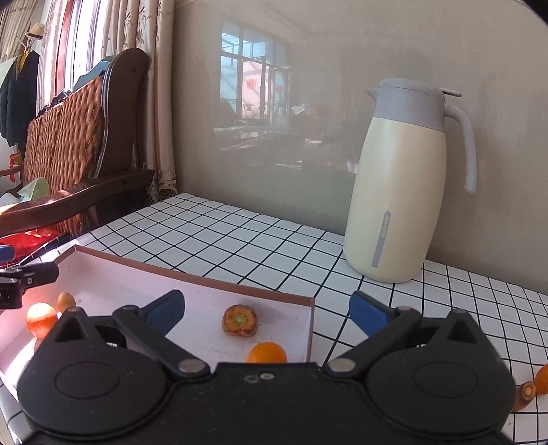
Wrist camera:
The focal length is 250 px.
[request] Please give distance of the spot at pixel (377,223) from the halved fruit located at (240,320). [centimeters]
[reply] Approximately 20.2 centimeters.
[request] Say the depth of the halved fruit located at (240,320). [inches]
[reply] 9.2 inches, roughly.
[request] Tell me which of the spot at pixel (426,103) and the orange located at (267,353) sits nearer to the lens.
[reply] The nearer one is the orange located at (267,353).
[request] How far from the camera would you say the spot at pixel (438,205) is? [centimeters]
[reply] It's roughly 28.6 centimeters from the lens.
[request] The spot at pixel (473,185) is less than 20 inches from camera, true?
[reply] yes
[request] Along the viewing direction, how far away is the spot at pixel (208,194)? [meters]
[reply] Roughly 0.636 meters.
